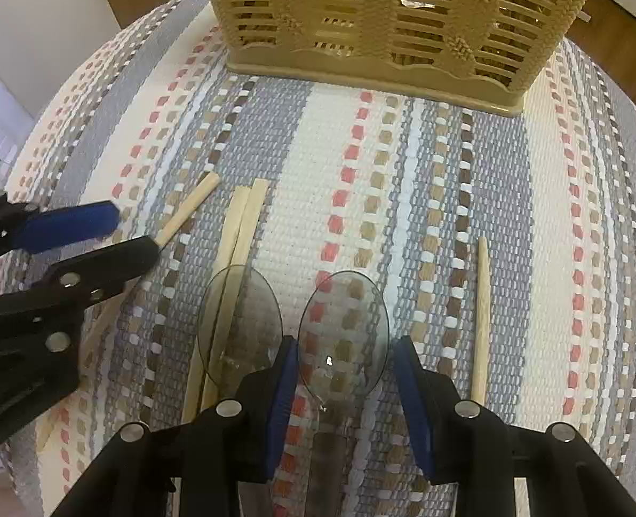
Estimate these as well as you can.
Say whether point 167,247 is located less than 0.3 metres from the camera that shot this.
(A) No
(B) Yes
B
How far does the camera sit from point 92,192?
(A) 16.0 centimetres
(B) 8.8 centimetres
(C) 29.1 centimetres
A
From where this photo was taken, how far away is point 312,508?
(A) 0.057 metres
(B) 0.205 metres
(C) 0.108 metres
C
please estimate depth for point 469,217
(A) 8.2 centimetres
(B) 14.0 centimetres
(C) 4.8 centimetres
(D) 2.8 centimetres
B
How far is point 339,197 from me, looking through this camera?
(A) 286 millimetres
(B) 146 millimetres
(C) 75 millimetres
B
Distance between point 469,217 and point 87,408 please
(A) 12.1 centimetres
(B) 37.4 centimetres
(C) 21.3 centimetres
C
